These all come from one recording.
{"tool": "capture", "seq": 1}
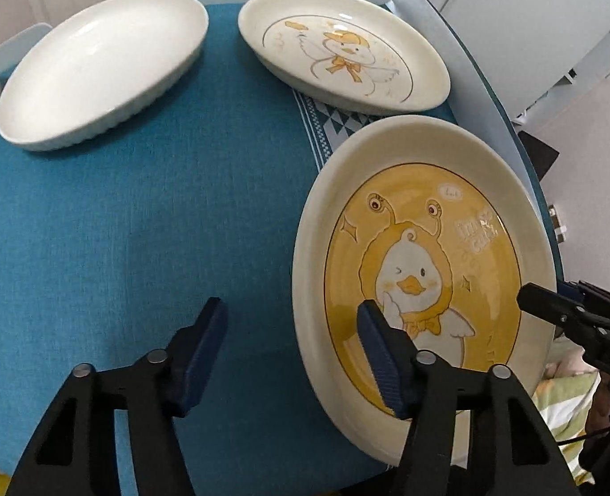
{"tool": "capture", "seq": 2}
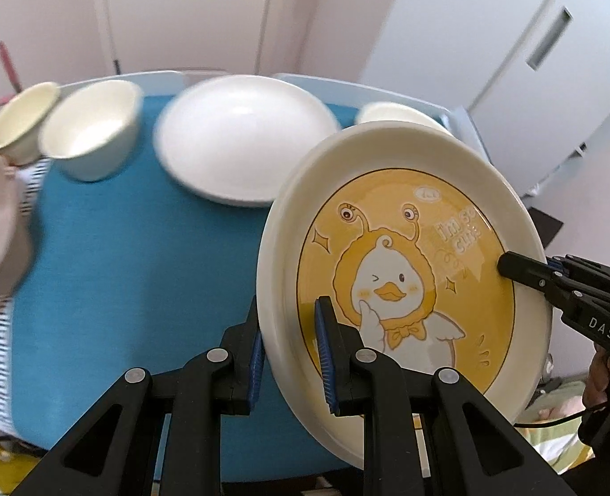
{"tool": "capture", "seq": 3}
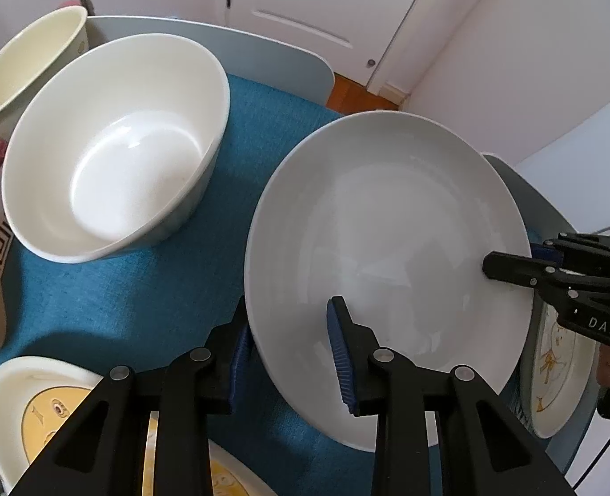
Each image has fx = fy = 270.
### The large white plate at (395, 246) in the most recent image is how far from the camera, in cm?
14.5 cm

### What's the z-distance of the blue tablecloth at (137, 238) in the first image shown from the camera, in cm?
11.7 cm

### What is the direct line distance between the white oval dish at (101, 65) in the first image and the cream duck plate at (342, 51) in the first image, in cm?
19.5 cm

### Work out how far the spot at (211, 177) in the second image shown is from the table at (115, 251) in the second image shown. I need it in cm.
10.4 cm

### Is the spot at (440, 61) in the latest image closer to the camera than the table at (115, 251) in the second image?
no

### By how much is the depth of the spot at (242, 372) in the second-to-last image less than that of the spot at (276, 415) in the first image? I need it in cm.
4.1 cm

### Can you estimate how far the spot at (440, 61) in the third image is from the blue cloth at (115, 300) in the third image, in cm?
111.0 cm

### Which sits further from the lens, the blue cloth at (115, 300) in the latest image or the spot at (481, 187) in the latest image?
the spot at (481, 187) in the latest image

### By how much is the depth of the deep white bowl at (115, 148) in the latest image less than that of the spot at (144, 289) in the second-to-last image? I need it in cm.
5.8 cm

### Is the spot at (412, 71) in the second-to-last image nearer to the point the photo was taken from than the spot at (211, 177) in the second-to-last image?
no

